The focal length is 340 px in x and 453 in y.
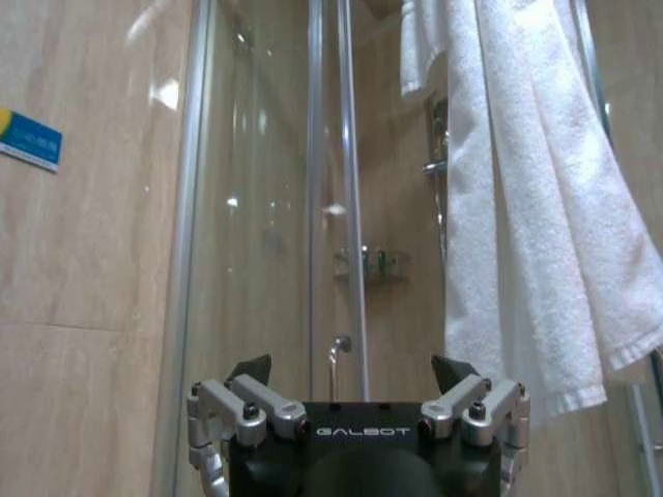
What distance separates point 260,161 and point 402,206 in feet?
2.680

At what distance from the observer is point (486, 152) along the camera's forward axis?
0.433 metres

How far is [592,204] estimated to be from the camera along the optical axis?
370 mm

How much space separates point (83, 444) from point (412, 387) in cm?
99.2

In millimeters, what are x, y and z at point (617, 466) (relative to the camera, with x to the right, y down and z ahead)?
(748, 422, 900)

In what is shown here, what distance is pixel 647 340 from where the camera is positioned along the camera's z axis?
33.8 centimetres

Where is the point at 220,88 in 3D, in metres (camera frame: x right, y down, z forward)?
(-0.305, -0.329, 0.890)

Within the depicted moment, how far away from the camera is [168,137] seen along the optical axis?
30.11 inches

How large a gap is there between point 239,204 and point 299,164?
0.579ft

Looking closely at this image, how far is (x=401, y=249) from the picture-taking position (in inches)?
55.25

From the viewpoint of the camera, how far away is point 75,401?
57.3 cm

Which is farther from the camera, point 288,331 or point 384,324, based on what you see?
point 384,324

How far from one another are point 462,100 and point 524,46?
8.9cm

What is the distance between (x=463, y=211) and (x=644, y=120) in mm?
995

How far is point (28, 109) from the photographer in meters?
0.569

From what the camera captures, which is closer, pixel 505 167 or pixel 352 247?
pixel 505 167

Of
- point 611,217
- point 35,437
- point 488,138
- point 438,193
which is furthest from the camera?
point 438,193

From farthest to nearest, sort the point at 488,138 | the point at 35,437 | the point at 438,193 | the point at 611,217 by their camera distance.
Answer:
1. the point at 438,193
2. the point at 35,437
3. the point at 488,138
4. the point at 611,217

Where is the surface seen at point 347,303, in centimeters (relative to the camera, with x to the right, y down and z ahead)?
(1.9, 5.9, 54.9)

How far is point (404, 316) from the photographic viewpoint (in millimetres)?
1321

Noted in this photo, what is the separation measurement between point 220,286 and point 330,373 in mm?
332

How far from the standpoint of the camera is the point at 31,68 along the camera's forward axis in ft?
1.902

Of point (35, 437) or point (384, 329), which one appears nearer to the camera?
point (35, 437)
